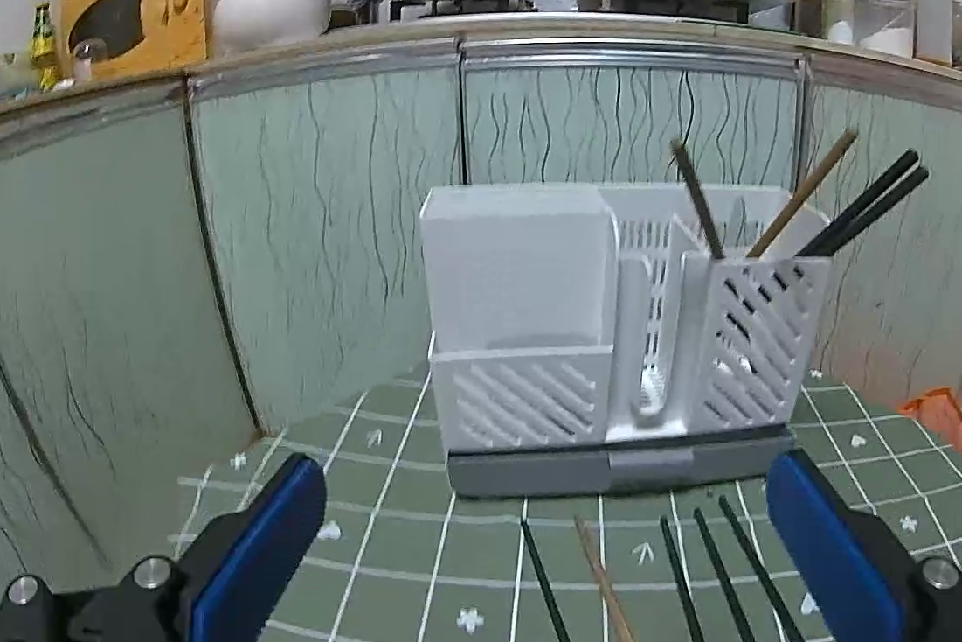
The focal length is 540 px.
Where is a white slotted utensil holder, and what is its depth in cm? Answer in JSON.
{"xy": [613, 327], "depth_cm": 29.6}
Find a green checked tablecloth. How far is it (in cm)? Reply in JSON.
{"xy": [386, 606], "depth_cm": 25.8}
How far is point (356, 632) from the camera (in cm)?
23.9
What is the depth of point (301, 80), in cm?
64.5
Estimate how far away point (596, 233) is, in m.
0.286
